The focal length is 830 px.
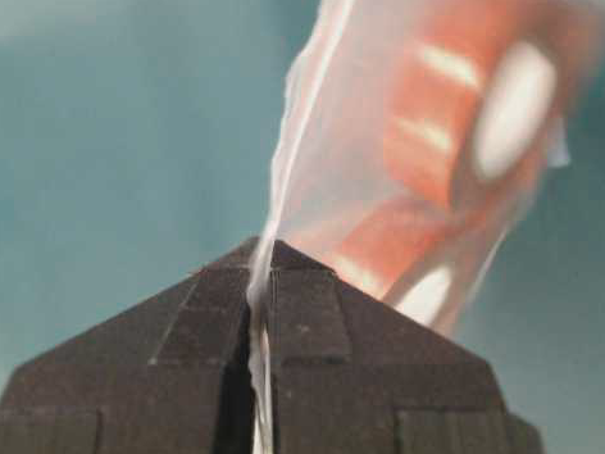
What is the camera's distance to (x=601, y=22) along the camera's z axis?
30.2 cm

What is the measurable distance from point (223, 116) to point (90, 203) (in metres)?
0.081

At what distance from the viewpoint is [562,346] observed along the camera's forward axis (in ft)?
1.074

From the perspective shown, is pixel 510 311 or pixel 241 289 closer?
pixel 241 289

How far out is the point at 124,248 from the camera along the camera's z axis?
386mm

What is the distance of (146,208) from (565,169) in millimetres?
181

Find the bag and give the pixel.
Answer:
[433, 107]

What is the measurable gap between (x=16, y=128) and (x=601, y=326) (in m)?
0.275

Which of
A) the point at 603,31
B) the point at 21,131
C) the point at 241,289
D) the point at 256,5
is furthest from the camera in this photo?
the point at 21,131

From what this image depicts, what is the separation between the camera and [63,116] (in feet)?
1.263

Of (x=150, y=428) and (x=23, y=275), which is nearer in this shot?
(x=150, y=428)

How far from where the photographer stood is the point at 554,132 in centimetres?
31.4

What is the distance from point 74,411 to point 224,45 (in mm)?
288

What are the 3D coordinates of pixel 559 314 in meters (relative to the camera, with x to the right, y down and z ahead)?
(0.099, 0.034, 0.326)

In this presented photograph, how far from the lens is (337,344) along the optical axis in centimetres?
9.7

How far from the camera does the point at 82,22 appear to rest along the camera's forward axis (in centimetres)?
37.3

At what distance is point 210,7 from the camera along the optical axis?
0.351 m

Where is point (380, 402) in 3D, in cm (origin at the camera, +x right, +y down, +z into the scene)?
(0.8, 1.7, 8.2)
